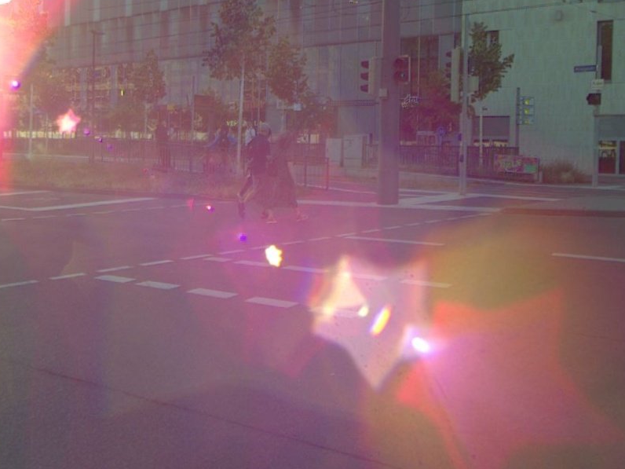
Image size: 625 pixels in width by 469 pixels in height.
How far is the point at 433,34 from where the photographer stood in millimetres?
58358

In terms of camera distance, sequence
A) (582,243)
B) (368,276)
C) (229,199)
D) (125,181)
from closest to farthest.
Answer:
(368,276) → (582,243) → (229,199) → (125,181)

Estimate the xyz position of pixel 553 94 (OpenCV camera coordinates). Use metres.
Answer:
(14.62, -8.53, 52.95)

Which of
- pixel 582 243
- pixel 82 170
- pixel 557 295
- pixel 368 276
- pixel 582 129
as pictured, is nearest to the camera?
pixel 557 295

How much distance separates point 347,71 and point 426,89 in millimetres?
10245

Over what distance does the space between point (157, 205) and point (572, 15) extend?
42.0m

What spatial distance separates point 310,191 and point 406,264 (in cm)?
1103

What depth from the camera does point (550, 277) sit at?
9228 millimetres

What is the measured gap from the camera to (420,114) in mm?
58059

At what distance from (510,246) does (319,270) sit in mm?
3487

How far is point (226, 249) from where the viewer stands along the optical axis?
10646 mm

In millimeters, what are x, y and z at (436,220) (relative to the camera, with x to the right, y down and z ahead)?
(2100, -270, 14641)

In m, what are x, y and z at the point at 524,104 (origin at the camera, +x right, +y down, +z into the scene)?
(12.11, -7.51, 49.51)

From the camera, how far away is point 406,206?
17017mm

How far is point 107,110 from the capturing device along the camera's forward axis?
69992 millimetres

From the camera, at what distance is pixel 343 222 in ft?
45.9

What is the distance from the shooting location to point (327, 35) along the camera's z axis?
6194cm

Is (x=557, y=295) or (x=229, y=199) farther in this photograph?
(x=229, y=199)

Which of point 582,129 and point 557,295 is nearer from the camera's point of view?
point 557,295

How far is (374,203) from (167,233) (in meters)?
6.44

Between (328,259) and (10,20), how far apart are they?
20.6 m

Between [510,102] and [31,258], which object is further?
[510,102]

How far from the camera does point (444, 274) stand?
30.2 feet
